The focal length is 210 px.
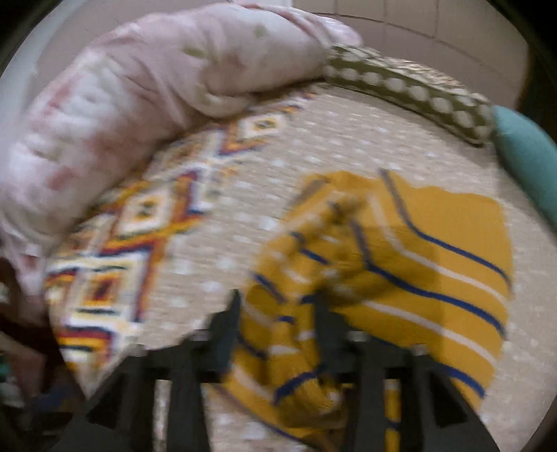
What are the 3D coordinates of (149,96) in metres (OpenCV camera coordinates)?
(-0.190, -0.215, 0.228)

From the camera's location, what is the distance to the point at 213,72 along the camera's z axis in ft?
0.819

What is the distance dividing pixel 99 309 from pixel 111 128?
24.4 centimetres

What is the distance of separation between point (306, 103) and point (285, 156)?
0.190 metres

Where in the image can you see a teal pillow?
(526, 163)

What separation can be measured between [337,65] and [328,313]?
1.631ft

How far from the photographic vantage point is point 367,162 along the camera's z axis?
24.7cm

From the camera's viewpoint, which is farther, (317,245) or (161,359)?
(317,245)

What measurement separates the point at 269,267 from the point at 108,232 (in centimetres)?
25.2

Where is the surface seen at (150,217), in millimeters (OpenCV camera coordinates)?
(-159, -28, 240)

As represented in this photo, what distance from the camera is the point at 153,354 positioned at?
0.066 metres

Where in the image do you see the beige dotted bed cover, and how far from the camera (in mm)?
(313,146), 268 mm

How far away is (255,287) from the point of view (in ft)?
0.473

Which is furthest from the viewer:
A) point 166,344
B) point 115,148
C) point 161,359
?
point 115,148

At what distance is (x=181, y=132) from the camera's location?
0.335m

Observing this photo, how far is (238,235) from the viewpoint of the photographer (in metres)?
0.205

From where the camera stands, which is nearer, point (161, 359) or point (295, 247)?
point (161, 359)

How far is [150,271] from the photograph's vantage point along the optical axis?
201mm

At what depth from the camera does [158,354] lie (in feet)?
0.219
